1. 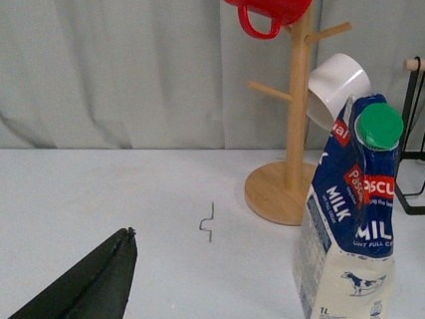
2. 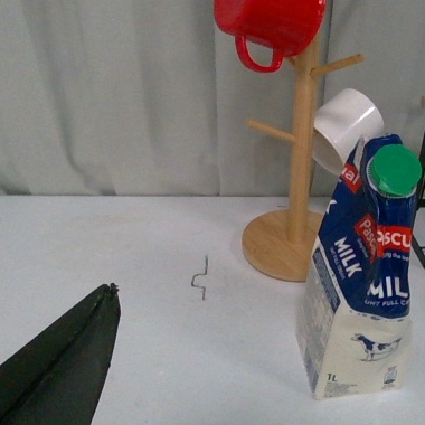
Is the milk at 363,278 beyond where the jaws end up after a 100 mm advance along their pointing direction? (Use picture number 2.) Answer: yes
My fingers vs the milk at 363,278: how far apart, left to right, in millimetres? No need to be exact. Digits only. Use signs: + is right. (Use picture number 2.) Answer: 65
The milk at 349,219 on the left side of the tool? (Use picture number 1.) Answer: no
